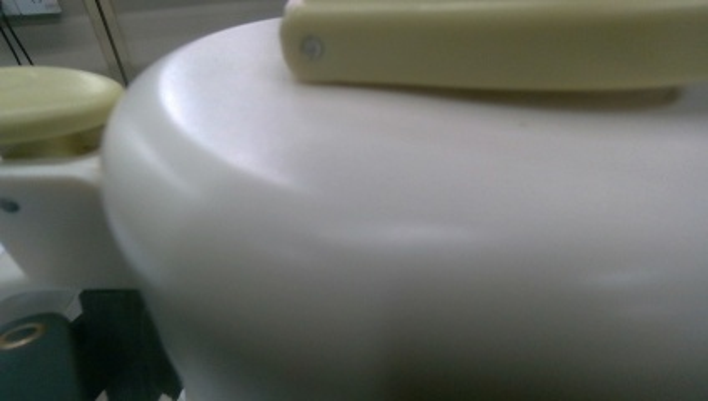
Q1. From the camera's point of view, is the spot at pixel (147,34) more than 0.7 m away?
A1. yep

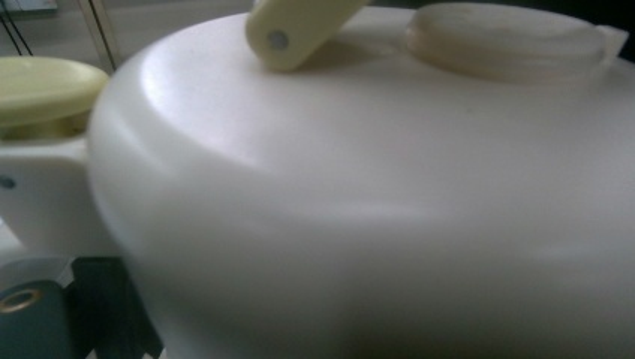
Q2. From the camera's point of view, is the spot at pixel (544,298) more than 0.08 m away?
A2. nope

